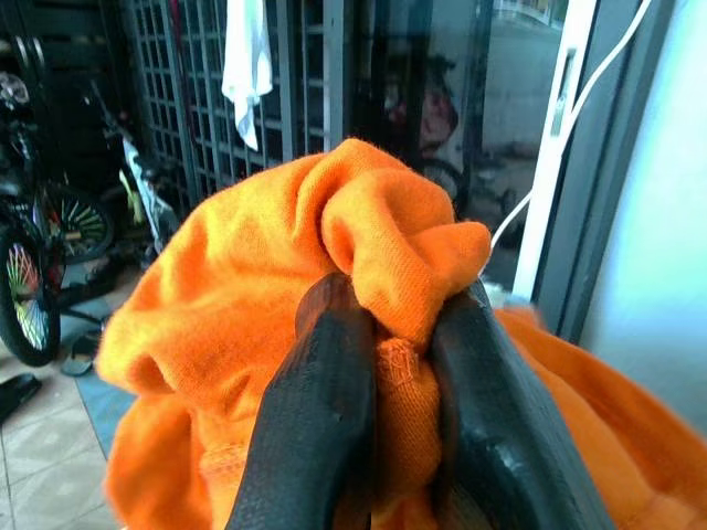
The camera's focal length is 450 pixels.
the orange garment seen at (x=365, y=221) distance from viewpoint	8 centimeters
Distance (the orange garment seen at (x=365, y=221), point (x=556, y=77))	100 centimeters
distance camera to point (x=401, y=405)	6 centimeters
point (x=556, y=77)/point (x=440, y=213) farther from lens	point (x=556, y=77)
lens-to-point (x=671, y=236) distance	77 centimeters
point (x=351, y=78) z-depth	122 centimeters
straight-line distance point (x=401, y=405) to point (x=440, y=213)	4 centimeters
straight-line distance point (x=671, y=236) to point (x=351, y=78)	84 centimeters
